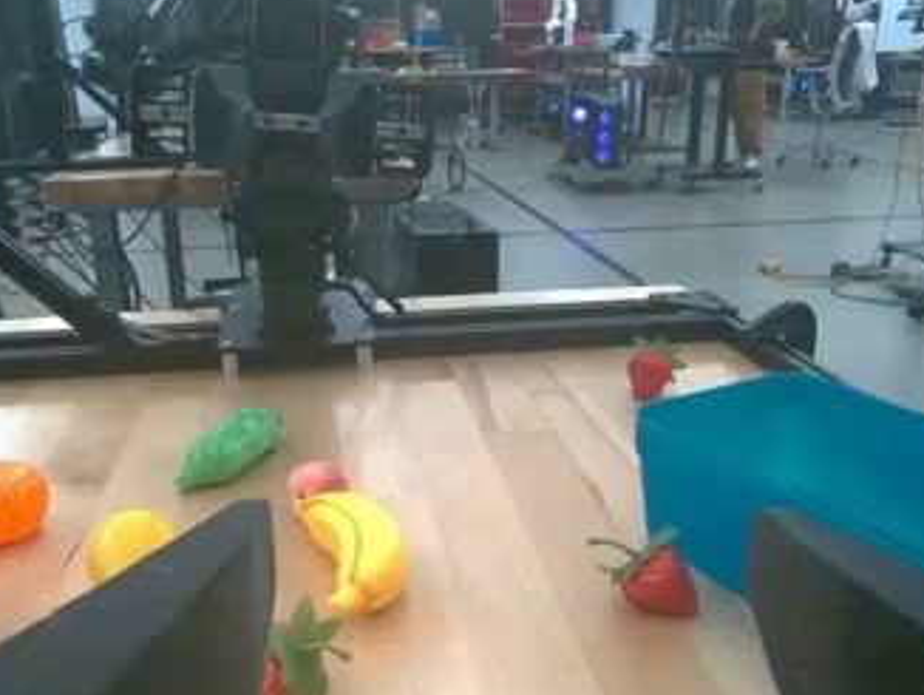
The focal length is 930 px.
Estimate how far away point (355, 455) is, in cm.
59.6
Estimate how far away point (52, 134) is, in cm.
215.8
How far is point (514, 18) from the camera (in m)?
4.591
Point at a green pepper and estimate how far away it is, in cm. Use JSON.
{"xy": [231, 449], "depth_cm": 55.5}
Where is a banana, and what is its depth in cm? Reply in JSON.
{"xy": [350, 523], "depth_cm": 45.3}
